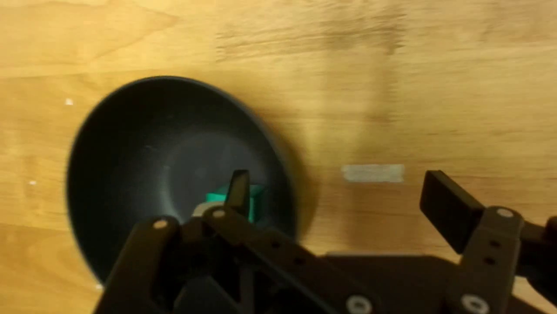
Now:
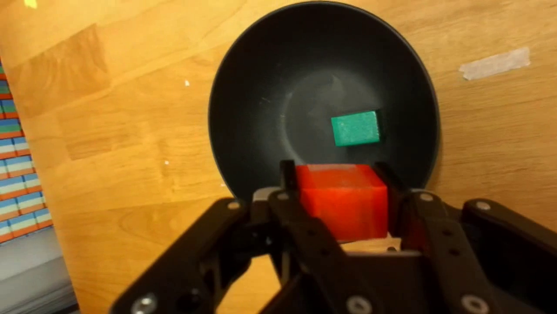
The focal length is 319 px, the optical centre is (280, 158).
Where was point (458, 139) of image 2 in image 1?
[331, 234]
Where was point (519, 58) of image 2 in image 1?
[394, 173]
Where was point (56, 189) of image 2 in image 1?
out of view
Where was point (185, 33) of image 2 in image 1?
[74, 46]
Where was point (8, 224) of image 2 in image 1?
out of view
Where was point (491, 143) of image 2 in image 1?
[359, 245]
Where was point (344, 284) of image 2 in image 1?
on the gripper
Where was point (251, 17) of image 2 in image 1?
[151, 53]
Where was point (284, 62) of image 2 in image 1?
[174, 115]
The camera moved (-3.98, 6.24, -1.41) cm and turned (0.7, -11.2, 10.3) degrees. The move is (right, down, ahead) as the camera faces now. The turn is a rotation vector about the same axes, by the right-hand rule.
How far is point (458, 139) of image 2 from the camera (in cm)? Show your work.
In image 1: (331, 234)
Lens distortion: small
Without the rotation = (331, 234) rotated by (-0.7, 11.2, -10.3) degrees = (412, 226)
Parallax in y = 226 - 139 = 87 px
Pixels from centre = 226 - 158 = 68 px
Depth = (focal length · move down - pixels from centre · move ahead) / parallax = (319 · 6.24 - 68 · (-1.41)) / 87 = (1990.56 - (-95.88)) / 87 = 2086.44 / 87 = 24.0 cm
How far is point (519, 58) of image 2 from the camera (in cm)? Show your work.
In image 1: (394, 173)
Lens distortion: small
Without the rotation = (394, 173) rotated by (-0.7, 11.2, -10.3) degrees = (472, 150)
Parallax in y = 150 - 58 = 92 px
Pixels from centre = 150 - 158 = -8 px
Depth = (focal length · move down - pixels from centre · move ahead) / parallax = (319 · 6.24 - (-8) · (-1.41)) / 92 = (1990.56 - 11.28) / 92 = 1979.28 / 92 = 21.5 cm
